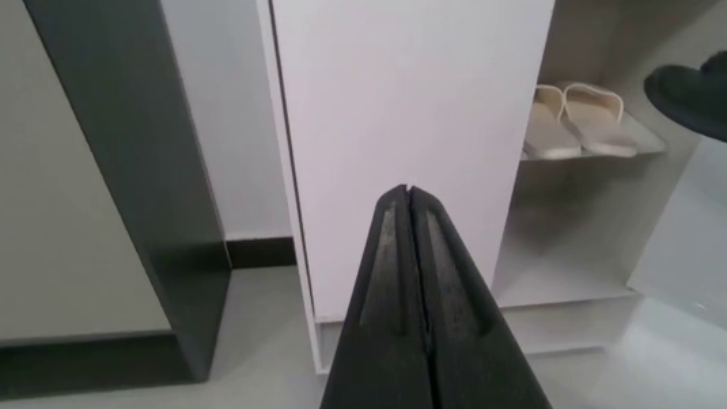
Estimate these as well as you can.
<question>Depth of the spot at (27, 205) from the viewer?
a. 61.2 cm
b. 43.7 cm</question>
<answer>b</answer>
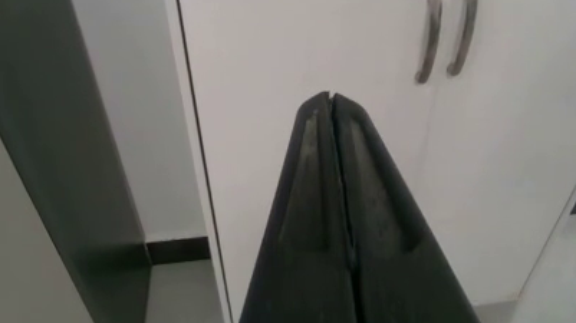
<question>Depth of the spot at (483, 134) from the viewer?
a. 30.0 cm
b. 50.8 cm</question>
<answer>b</answer>
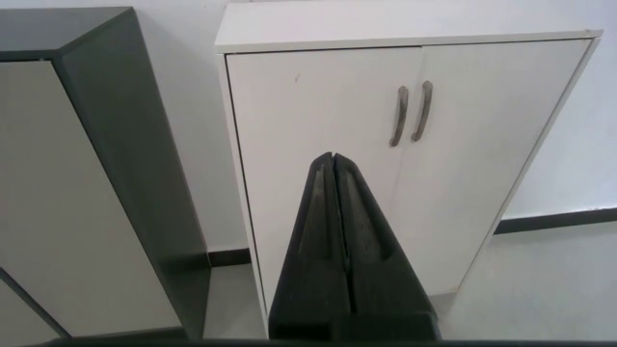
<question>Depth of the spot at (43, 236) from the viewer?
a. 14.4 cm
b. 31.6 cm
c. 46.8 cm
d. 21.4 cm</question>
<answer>c</answer>
